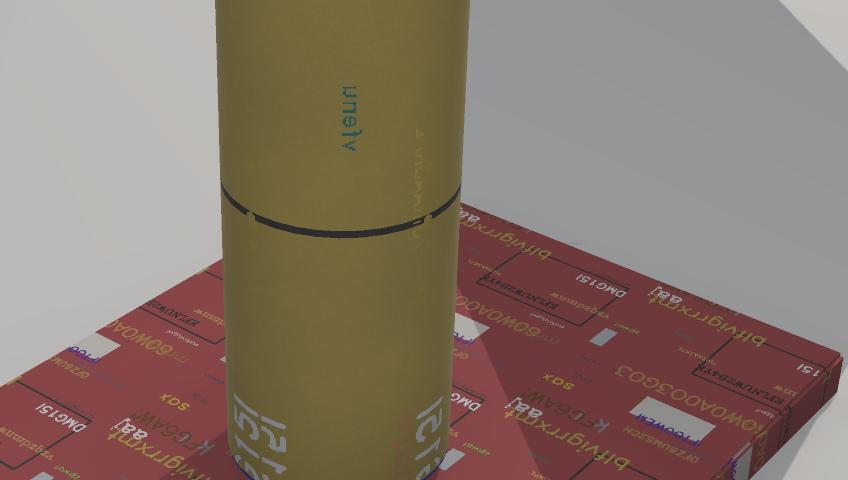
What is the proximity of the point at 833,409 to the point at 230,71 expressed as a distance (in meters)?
0.200

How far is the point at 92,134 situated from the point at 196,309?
13.3 cm

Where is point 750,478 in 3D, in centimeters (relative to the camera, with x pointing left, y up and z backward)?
(-8.2, -6.0, -45.4)

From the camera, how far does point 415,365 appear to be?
40.2cm

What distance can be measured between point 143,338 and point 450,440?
90mm

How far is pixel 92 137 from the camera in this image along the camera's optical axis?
600 mm

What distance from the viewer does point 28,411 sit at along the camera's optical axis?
0.448 metres

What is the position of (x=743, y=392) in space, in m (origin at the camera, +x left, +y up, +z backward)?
(-0.082, -0.039, -0.465)

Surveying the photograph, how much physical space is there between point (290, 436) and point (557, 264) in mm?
134

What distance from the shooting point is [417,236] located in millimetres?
385

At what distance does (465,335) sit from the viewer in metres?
0.483

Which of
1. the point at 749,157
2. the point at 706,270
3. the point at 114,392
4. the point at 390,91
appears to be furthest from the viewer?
the point at 749,157

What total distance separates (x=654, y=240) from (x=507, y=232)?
5.1 centimetres

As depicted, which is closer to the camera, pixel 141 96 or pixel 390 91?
pixel 390 91

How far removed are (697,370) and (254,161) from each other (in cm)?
15.2

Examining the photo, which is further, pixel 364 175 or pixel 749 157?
pixel 749 157

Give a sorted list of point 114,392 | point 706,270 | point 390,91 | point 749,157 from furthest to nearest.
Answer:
point 749,157
point 706,270
point 114,392
point 390,91

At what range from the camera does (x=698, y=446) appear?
444 millimetres

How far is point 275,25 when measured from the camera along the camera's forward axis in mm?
357

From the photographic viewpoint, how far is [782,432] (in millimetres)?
462

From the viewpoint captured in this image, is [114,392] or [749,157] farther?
[749,157]

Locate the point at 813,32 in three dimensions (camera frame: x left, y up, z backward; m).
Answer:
(-0.148, 0.079, -0.693)

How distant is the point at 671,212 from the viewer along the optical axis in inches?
22.41
